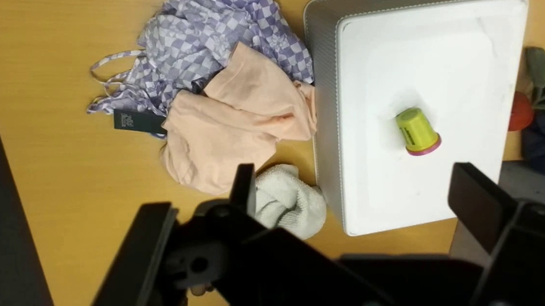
the yellow container width estimate - 0.04 metres
depth of the pink shirt - 0.55 metres
physical length of the yellow container - 0.07 metres
the grey-white cloth depth value - 0.68 metres
the yellow container depth value - 0.48 metres
